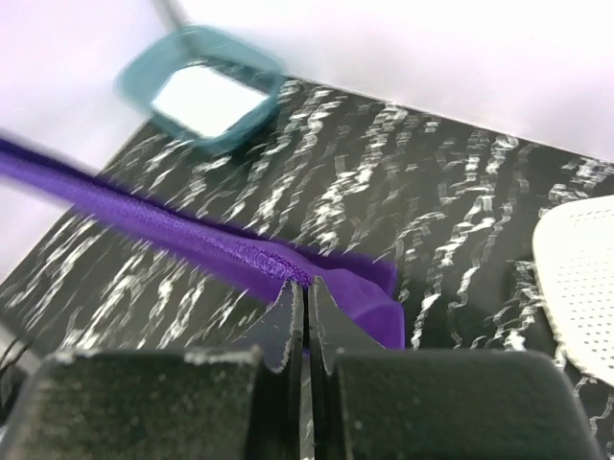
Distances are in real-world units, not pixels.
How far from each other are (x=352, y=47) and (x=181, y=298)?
0.543 meters

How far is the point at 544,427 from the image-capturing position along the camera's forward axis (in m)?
0.030

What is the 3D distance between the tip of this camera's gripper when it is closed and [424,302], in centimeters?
45.0

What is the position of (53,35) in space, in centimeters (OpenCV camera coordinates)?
(-47.0, -36.2, 67.7)

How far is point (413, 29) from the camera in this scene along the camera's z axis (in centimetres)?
59.3

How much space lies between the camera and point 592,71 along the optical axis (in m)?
0.508

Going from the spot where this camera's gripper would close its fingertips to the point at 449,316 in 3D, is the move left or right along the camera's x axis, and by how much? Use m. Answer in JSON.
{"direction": "right", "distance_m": 0.202}

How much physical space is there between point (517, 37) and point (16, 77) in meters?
0.820

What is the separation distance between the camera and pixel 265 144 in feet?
2.486

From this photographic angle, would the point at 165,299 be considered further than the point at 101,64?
No

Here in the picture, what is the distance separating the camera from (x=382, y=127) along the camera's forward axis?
0.722m

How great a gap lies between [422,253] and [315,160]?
26.9 centimetres

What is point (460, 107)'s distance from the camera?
26.59 inches

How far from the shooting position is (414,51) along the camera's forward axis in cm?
62.5

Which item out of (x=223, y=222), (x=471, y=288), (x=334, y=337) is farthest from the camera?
(x=223, y=222)

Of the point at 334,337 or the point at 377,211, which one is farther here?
the point at 377,211

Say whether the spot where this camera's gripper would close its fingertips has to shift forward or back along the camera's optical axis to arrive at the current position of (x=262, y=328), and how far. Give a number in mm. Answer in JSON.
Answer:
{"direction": "back", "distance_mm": 58}

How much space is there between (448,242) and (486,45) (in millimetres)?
300

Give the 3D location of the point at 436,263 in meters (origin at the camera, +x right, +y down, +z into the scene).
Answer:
(0.194, 0.045, 0.582)

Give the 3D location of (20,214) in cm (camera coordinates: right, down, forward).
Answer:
(-57.6, -4.0, 73.7)

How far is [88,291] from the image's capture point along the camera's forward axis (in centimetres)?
67.5

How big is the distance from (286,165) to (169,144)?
0.279 m

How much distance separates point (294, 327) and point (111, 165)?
0.853m

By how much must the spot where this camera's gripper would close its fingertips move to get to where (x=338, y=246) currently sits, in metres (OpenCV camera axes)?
(0.047, 0.002, 0.475)

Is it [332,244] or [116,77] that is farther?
[116,77]

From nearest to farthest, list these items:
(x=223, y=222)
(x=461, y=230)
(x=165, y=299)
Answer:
(x=461, y=230) < (x=165, y=299) < (x=223, y=222)

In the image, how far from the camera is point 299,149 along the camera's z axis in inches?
28.92
